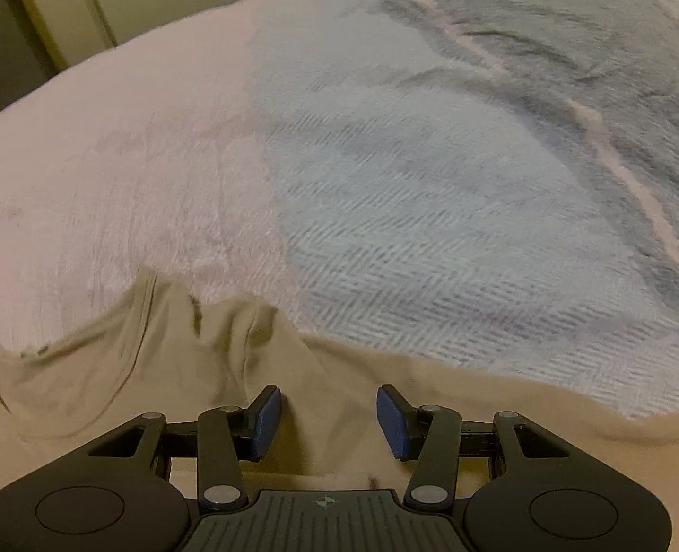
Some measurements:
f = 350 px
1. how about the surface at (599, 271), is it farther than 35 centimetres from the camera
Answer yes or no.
No.
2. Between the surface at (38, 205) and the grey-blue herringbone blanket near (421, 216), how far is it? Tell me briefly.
That's roughly 38.8 centimetres.
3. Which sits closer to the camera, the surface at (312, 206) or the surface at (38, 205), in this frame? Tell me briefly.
The surface at (312, 206) is closer.
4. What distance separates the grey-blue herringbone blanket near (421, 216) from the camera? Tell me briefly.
19.9 centimetres.
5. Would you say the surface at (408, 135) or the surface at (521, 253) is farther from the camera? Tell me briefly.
The surface at (408, 135) sits farther back.
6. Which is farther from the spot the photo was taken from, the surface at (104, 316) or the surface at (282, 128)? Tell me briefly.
I think the surface at (282, 128).
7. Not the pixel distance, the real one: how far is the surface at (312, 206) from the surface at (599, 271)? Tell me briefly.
roughly 18.1 centimetres
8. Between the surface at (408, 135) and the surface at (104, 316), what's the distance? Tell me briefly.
About 24.2 centimetres apart.
